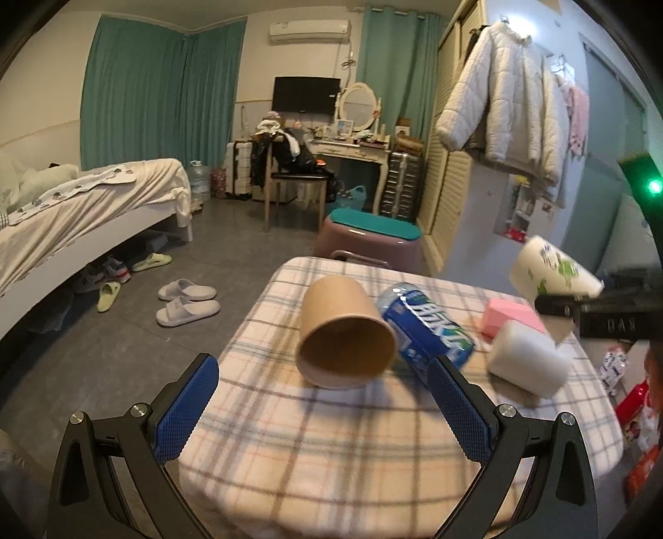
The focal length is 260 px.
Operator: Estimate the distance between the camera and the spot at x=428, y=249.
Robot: Depth: 1.72 m.
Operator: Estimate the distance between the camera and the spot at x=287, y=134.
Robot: Depth: 1.56 m.
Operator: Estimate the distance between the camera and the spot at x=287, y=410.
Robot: Depth: 0.20 m.
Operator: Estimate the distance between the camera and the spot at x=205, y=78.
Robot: Depth: 2.28 m.
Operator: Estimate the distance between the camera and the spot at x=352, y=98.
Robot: Depth: 2.09 m.
